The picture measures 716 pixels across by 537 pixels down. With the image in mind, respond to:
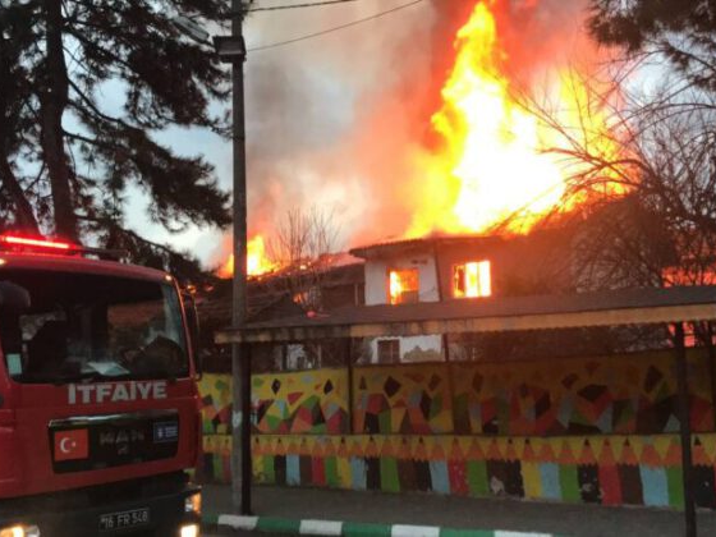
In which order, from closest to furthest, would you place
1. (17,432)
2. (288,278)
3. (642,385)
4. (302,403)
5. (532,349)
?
1. (17,432)
2. (642,385)
3. (302,403)
4. (532,349)
5. (288,278)

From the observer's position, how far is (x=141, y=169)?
1421 centimetres

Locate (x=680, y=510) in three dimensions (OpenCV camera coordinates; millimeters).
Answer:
(3677, 2762, 8714)

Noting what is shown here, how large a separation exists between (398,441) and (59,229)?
7.29m

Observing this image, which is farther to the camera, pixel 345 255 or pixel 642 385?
pixel 345 255

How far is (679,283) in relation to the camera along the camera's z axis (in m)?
11.7

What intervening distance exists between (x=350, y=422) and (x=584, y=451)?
3.51m

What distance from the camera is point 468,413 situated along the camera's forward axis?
10488 millimetres

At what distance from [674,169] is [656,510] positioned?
18.1ft

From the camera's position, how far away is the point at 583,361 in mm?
9835

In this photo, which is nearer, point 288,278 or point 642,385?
point 642,385

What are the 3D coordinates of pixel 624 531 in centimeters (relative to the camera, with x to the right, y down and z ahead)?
(277, 274, 795)

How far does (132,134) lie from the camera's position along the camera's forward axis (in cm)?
1407

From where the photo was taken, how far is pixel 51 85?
13.6 metres

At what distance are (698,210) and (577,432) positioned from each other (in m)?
4.13

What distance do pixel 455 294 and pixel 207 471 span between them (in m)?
20.7

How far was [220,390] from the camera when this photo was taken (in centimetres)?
1266

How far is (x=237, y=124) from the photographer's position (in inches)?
408

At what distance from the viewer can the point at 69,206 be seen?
1372cm

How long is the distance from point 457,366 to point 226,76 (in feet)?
26.0

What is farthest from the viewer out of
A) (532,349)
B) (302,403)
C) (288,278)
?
(288,278)

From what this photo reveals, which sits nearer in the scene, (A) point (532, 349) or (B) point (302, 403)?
(B) point (302, 403)

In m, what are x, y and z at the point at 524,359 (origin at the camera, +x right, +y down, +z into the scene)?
(2.24, 1.23, 10.22)
